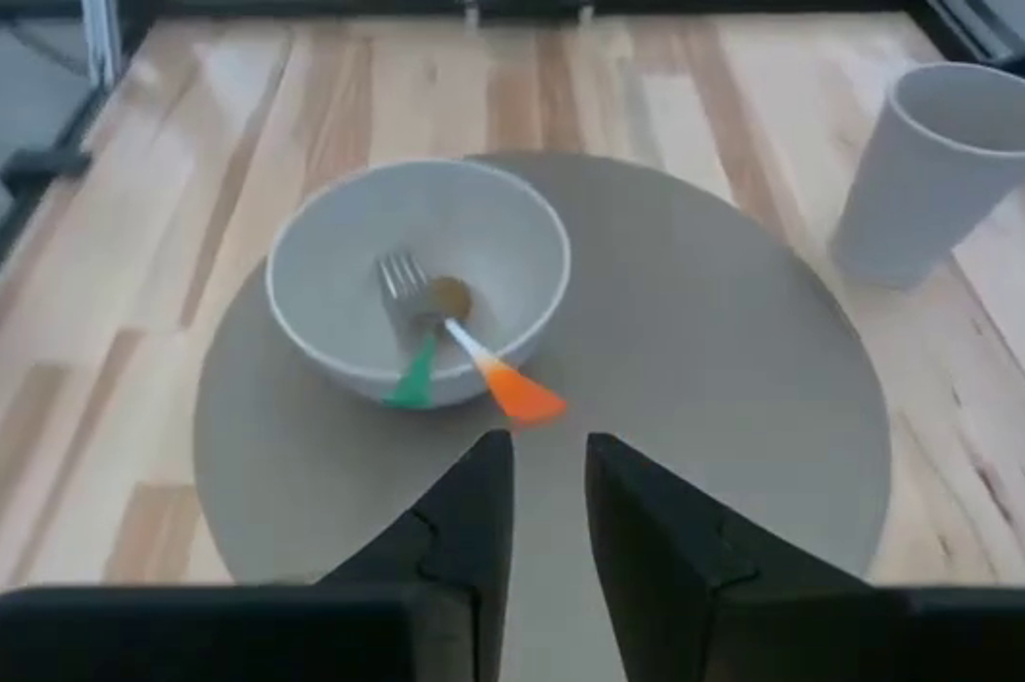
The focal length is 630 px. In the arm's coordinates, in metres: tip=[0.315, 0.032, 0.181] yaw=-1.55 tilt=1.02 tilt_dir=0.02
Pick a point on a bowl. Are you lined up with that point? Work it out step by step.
Bowl: at (453, 210)
Where the gripper would land if lowered vertically: (517, 675)
Gap right in the image ≈ -0.033 m
Gap up in the image ≈ 0.236 m
Image right, in the arm's axes = (cos(yaw), sin(yaw)) = (cos(-1.55), sin(-1.55)) = (0.021, -1.000)
Image up, in the arm's axes = (-sin(yaw), cos(yaw)) = (1.000, 0.021)
Move = gap right × image right + gap up × image up = -0.033 × (0.021, -1.000) + 0.236 × (1.000, 0.021) = (0.235, 0.038) m
Goal = tip + move = (0.315, 0.032) + (0.235, 0.038) = (0.550, 0.070) m
Distance to move = √(0.235² + 0.038²) = 0.238 m
Lined up (within 0.02 m)? 0.238 ≥ 0.02, so no
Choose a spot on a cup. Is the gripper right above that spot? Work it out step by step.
Cup: at (975, 118)
Where the gripper would land if lowered vertically: (517, 675)
Gap right in the image ≈ 0.253 m
Gap up in the image ≈ 0.256 m
Image right, in the arm's axes = (cos(yaw), sin(yaw)) = (cos(-1.55), sin(-1.55)) = (0.021, -1.000)
Image up, in the arm's axes = (-sin(yaw), cos(yaw)) = (1.000, 0.021)
Move = gap right × image right + gap up × image up = 0.253 × (0.021, -1.000) + 0.256 × (1.000, 0.021) = (0.261, -0.248) m
Goal = tip + move = (0.315, 0.032) + (0.261, -0.248) = (0.576, -0.216) m
Distance to move = √(0.261² + (-0.248)²) = 0.360 m
Lined up (within 0.02 m)? 0.360 ≥ 0.02, so no
